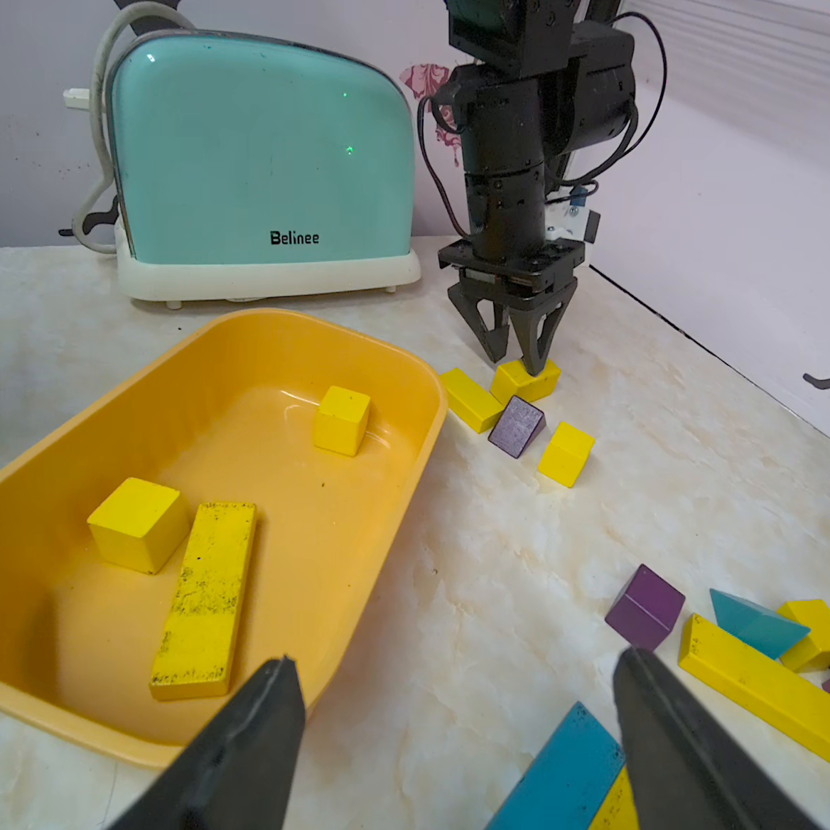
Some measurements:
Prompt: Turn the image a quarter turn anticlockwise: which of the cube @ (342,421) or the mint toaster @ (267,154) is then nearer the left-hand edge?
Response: the mint toaster

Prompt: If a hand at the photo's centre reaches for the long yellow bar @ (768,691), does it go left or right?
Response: right

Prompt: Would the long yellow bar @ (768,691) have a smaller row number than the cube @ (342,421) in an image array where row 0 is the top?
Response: no

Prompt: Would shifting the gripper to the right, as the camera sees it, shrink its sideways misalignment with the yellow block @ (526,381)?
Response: yes

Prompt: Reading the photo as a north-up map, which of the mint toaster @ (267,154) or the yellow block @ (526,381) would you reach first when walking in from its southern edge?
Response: the yellow block

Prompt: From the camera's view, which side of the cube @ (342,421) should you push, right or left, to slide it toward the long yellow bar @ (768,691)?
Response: left

